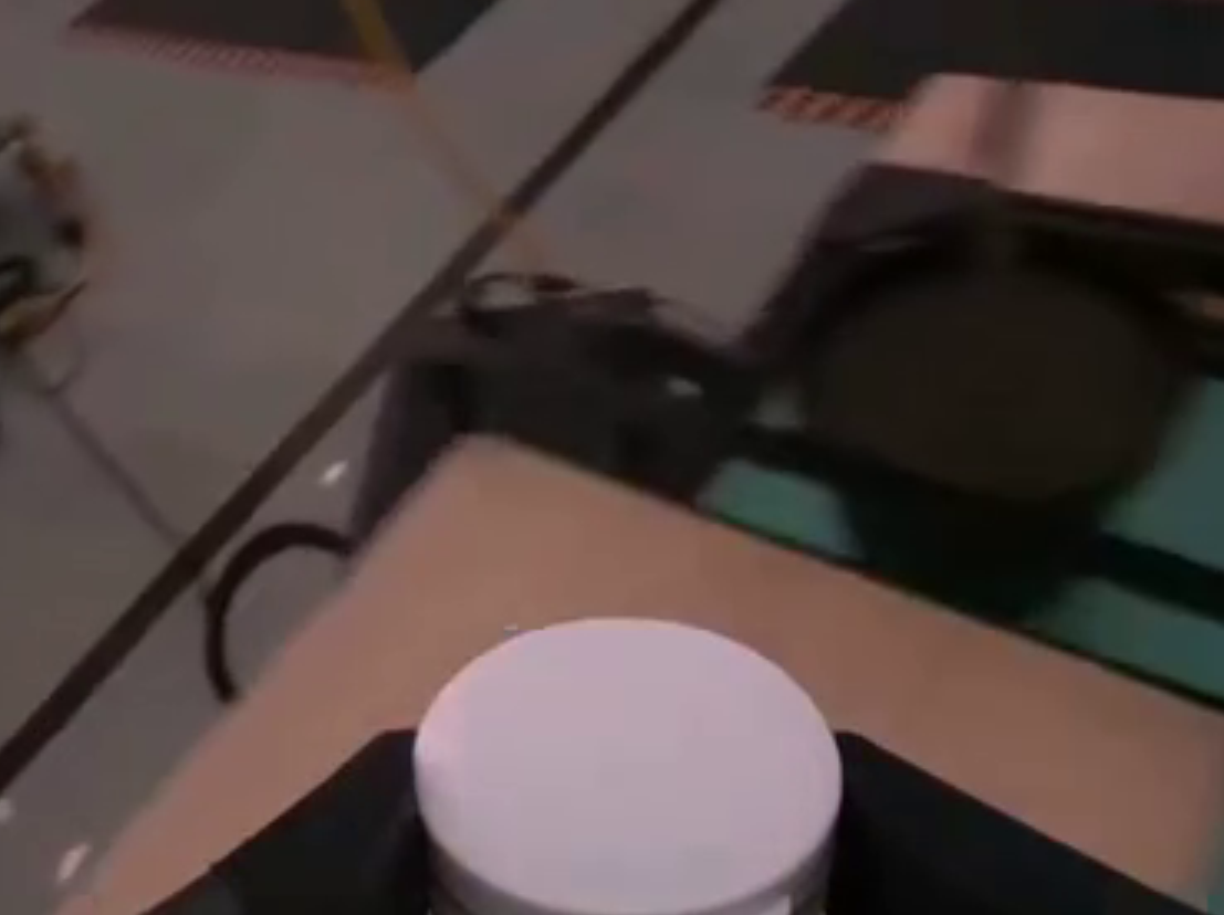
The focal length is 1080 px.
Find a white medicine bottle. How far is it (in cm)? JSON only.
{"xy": [625, 750], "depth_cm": 9.3}
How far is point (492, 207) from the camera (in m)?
2.13
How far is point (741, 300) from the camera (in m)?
1.78
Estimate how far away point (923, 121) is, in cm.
55.4
